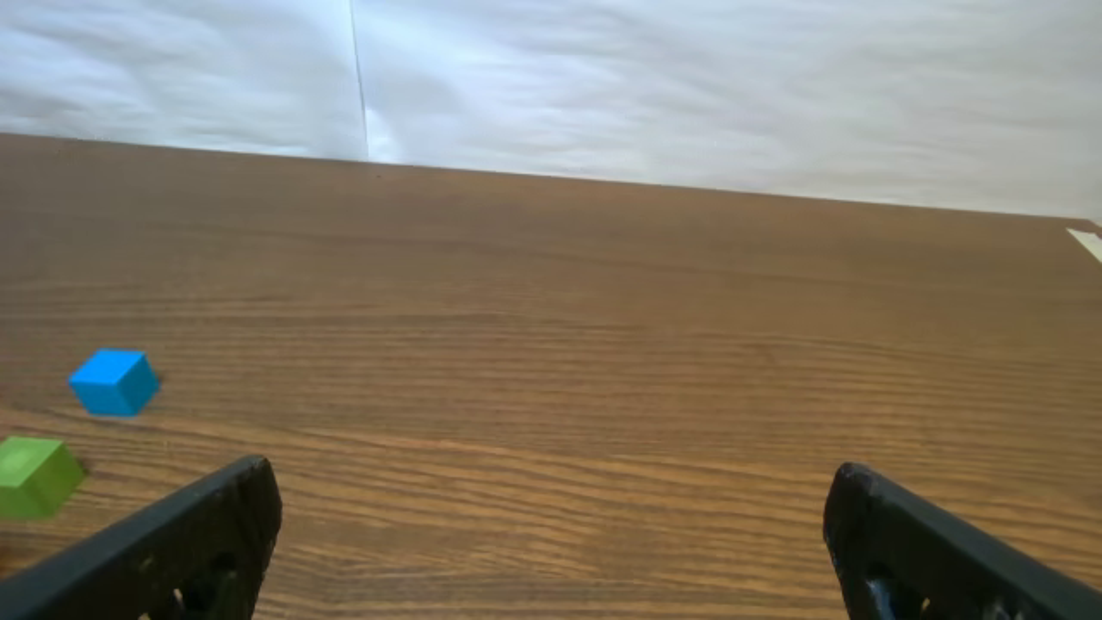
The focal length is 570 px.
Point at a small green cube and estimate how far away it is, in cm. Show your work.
Pixel: (40, 467)
Opposite edges: (42, 440), (42, 517)
Apparent size = 517 - 440 = 77 px
True size ≈ 3.6 cm
Distance = focal length × true size / apparent size = 570 × 3.6 / 77 = 26.6 cm
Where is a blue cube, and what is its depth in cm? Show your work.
Pixel: (112, 384)
Opposite edges: (113, 350), (113, 414)
Apparent size = 414 - 350 = 64 px
True size ≈ 3.6 cm
Distance = focal length × true size / apparent size = 570 × 3.6 / 64 = 32.1 cm
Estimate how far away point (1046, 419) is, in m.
0.353
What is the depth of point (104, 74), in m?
0.591
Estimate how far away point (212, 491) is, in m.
0.082
